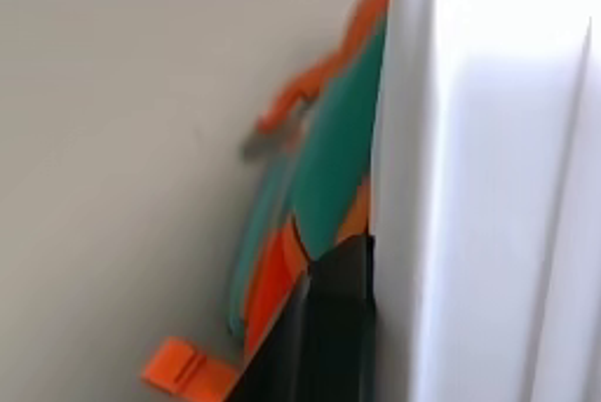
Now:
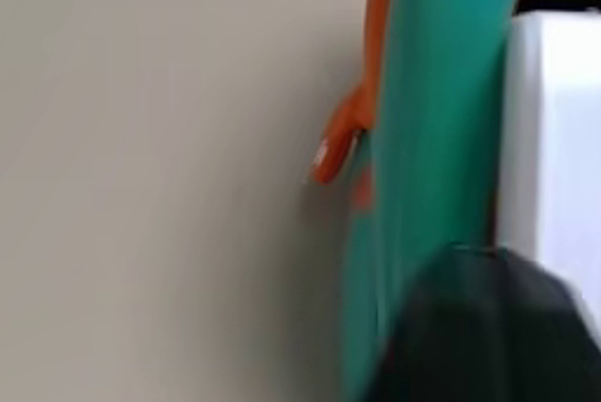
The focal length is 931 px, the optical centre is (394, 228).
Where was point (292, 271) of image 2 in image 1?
[220, 195]
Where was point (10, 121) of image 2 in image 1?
[29, 30]
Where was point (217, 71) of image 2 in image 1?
[206, 37]
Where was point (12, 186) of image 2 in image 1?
[17, 79]
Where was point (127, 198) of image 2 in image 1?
[106, 111]
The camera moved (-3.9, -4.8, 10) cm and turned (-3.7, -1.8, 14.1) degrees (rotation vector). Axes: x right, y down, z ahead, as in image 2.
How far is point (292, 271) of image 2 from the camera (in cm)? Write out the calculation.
Same point in image 1: (220, 195)
Lens distortion: small
Without the rotation = (220, 195) rotated by (3.7, 1.8, -14.1) degrees = (239, 175)
Parallax in y = 175 − 271 = -96 px
Pixels from centre = 175 − 228 = -53 px
Depth = (focal length × move down − pixels from centre × move ahead) ÷ parallax = (931 × (-4.8) − (-53) × 10) ÷ (-96) = (-4468.8 − (-530)) ÷ (-96) = -3938.8 ÷ (-96) = 41.0 cm
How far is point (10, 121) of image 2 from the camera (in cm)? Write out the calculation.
Same point in image 1: (29, 30)
Lens distortion: small
Without the rotation = (29, 30) rotated by (3.7, 1.8, -14.1) degrees = (13, 62)
Parallax in y = 62 − 121 = -59 px
Pixels from centre = 62 − 228 = -166 px
Depth = (focal length × move down − pixels from centre × move ahead) ÷ parallax = (931 × (-4.8) − (-166) × 10) ÷ (-59) = (-4468.8 − (-1660)) ÷ (-59) = -2808.8 ÷ (-59) = 47.6 cm
